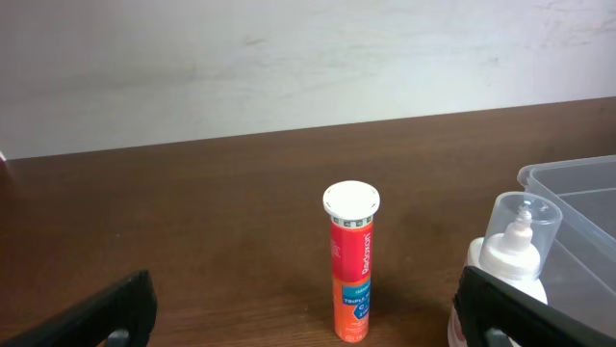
Estimate how much forward motion is left before the fingertips draw even with the white bottle. Reply in plain English.
Roughly 76 mm ahead of the tips.
Sideways adjustment for the white bottle? Reply in plain English.
Close to 120 mm to the right.
Estimate how much forward motion is left before the fingertips draw even with the container located at (574, 182). Reply in plain English.
166 mm from the fingertips.
In this picture, the container located at (574, 182) is left of the gripper or right? Reply in plain English.
Easy: right.
